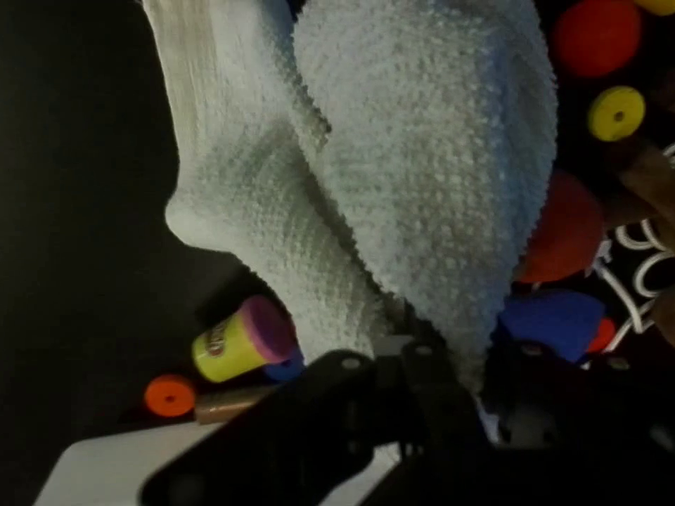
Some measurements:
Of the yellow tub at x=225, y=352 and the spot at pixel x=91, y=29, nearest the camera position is the spot at pixel x=91, y=29.
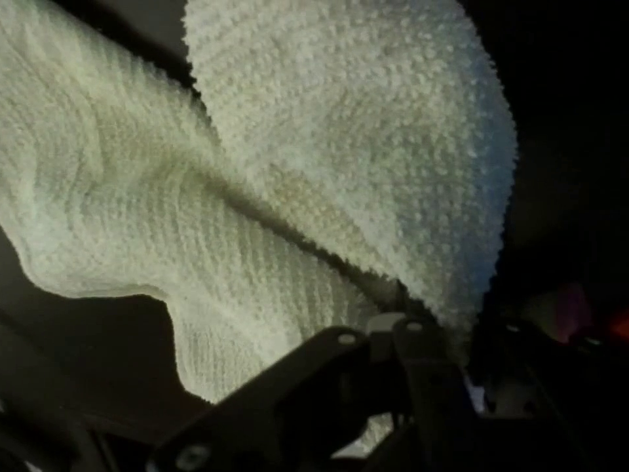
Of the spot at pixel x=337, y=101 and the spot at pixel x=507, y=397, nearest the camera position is the spot at pixel x=507, y=397.
